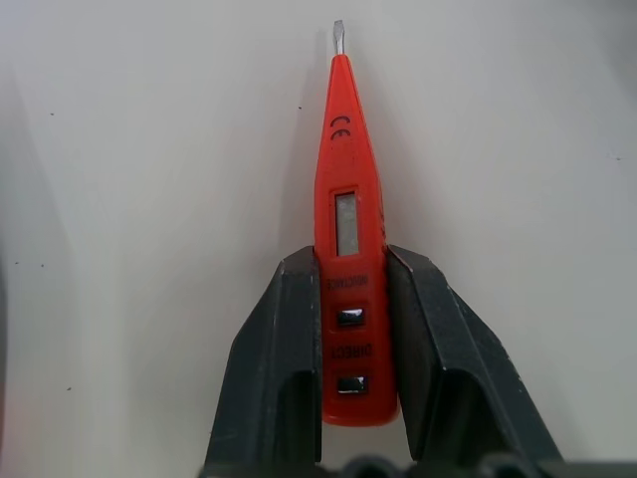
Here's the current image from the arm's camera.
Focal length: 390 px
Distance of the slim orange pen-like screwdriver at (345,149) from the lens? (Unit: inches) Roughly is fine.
4 inches
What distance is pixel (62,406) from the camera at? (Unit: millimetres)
91 millimetres
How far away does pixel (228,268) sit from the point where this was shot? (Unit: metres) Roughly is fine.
0.10 metres
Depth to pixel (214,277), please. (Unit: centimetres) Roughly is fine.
10 centimetres
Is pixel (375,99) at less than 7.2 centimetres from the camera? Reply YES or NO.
NO
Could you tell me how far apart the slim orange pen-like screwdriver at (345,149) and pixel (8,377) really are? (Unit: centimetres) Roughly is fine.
10 centimetres
